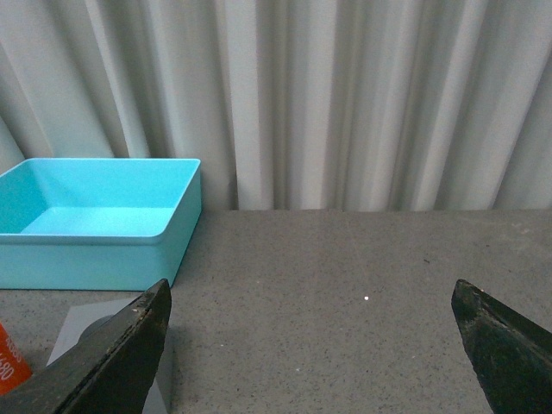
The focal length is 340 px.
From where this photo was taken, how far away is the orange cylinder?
33.2cm
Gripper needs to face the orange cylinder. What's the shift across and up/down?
Left 26.3cm, then down 23.3cm
